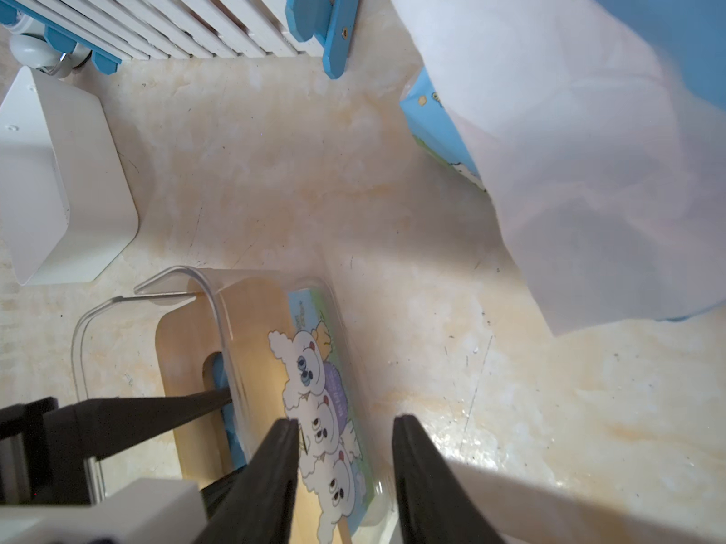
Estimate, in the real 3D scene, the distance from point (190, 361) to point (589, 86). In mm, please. ~216 millimeters
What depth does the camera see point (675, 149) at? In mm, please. ~98 millimeters
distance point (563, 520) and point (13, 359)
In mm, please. ~673 millimeters
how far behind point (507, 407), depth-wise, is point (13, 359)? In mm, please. ~232 millimeters
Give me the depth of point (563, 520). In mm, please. ~176 millimeters
